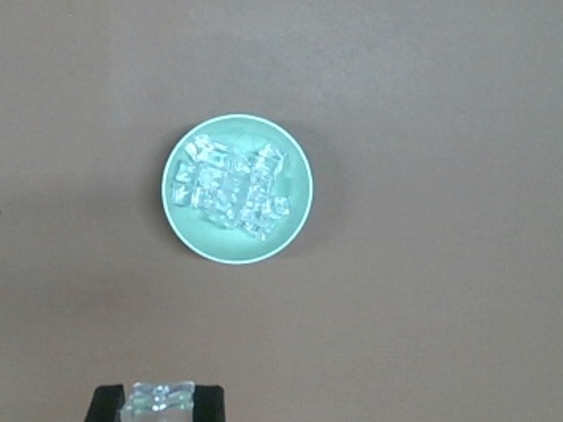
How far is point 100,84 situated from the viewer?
565 millimetres

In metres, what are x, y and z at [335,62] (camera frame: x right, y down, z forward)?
(0.050, -0.141, 0.592)

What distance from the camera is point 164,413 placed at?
0.148 m

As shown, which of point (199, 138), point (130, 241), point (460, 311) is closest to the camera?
point (199, 138)

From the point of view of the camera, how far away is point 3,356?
0.593 meters

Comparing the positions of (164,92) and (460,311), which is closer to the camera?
(164,92)

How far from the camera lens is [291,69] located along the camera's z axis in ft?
1.927

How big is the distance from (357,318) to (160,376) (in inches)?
8.16

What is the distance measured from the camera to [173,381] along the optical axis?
2.032 ft

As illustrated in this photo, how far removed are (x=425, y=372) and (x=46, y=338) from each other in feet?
1.267

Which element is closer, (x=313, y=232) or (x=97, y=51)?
(x=97, y=51)

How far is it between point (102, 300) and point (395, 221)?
0.986 ft

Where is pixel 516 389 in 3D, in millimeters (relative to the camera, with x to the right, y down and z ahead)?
(237, 183, 668)

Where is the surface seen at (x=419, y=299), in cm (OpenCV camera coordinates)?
(13.5, 8.8, 63.9)

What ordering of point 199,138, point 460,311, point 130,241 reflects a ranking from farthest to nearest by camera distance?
point 460,311 > point 130,241 > point 199,138

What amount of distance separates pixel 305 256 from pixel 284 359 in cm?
10.8

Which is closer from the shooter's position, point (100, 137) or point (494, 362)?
point (100, 137)

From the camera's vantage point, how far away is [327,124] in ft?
1.969

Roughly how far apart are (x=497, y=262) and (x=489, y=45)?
212 mm

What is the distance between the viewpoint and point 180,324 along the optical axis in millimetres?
611

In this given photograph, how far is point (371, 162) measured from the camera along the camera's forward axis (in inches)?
24.07

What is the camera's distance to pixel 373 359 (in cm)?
64.3

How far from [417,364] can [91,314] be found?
0.334 m
